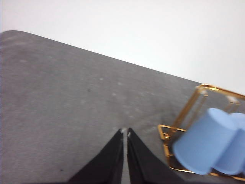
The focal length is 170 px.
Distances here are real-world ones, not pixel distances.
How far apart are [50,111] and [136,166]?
0.364 m

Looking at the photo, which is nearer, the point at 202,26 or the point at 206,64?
the point at 202,26

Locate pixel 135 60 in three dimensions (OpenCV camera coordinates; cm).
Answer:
(4.4, -14.2, 76.7)

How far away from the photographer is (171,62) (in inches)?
30.64

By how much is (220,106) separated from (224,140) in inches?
18.17

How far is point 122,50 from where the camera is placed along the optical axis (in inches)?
29.17

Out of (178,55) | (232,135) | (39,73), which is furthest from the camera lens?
(178,55)

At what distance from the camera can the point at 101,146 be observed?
1.196 feet

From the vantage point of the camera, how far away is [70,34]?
699 mm

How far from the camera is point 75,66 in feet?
1.946

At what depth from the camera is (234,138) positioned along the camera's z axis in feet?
1.068

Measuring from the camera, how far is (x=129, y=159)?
106 millimetres

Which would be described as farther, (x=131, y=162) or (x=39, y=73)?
(x=39, y=73)

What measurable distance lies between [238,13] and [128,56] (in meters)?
0.456

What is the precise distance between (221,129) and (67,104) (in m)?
0.339

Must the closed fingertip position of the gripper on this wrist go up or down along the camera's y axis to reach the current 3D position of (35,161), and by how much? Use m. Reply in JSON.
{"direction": "down", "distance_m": 0.089}

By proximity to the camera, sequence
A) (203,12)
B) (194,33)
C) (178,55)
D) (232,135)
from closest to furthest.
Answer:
(232,135) → (203,12) → (194,33) → (178,55)

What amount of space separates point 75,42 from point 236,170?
67.0cm

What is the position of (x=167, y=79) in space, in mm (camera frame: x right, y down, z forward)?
(184, -53, 752)

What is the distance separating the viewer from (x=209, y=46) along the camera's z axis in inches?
29.09

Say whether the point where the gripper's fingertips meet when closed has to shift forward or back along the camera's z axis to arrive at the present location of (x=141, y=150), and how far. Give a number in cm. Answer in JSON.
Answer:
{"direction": "back", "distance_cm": 3.3}

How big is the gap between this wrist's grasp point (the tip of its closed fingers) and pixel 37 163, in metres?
0.248

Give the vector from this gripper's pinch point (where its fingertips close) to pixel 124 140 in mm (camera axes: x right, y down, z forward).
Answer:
(-3, 80, 275)

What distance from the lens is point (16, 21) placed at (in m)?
0.664

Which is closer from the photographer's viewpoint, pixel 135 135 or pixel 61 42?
pixel 135 135

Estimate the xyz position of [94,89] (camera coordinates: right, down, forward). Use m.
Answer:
(-0.094, -0.009, 0.525)

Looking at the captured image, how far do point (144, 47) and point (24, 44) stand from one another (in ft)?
1.471
